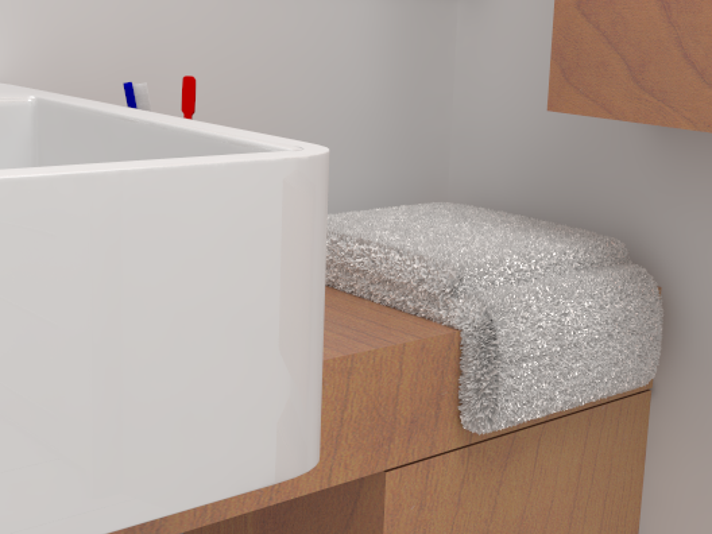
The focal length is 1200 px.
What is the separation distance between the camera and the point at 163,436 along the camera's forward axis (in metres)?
0.73

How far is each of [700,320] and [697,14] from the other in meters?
0.38

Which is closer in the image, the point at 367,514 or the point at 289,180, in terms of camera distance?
the point at 289,180

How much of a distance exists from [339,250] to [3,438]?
0.67 meters

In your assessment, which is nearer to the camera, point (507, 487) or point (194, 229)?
point (194, 229)

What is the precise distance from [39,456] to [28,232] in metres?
0.13

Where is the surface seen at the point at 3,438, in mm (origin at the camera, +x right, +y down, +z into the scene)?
(-192, 94, 664)

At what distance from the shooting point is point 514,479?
126cm

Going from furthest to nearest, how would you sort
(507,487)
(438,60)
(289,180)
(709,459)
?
(438,60) → (709,459) → (507,487) → (289,180)

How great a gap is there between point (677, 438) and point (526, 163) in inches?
15.3

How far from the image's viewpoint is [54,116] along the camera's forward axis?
1047mm

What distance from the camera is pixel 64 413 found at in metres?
0.68

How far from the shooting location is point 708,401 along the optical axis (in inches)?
52.7

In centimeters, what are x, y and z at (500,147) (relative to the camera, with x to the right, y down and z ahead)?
(19, -15, 154)

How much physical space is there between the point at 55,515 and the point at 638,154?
886mm

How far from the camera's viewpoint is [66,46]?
48.4 inches

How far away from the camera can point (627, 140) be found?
1.38 m

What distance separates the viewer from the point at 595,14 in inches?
47.1

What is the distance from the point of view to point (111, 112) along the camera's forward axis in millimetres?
973

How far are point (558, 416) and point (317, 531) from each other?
287 millimetres

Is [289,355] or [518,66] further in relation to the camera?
[518,66]

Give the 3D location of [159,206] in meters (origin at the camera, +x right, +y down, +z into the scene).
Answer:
(-0.11, -0.03, 0.70)

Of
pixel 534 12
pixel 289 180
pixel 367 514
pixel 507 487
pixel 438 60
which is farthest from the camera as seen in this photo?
pixel 438 60
